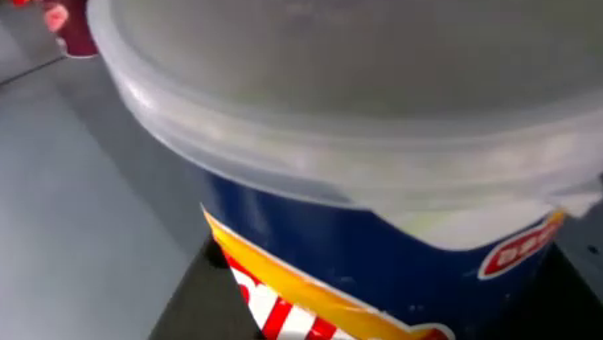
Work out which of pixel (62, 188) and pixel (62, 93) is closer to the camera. pixel (62, 188)
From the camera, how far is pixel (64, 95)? 447 millimeters
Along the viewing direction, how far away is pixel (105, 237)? 326 millimeters
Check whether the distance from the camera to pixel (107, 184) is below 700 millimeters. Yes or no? yes
